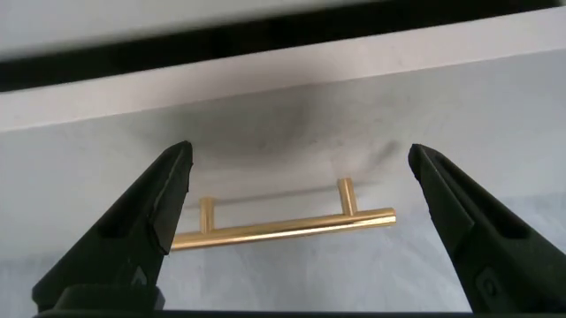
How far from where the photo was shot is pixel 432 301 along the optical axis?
0.536 meters

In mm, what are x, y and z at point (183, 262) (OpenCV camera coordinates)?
(-212, 232, 632)

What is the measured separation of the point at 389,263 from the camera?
57.1cm

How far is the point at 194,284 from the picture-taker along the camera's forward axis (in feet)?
1.996

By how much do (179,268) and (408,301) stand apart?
469 millimetres

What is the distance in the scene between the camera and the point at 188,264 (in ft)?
2.062

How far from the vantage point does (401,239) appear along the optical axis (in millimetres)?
585

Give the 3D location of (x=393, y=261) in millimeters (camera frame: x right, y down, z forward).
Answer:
(227, 209, 571)

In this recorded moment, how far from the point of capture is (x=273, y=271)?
597mm

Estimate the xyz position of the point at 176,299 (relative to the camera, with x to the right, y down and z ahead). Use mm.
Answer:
(-217, 298, 602)

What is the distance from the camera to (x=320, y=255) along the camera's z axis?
0.595 meters

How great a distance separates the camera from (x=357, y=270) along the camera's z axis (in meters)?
0.574

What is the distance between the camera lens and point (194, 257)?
63.2cm
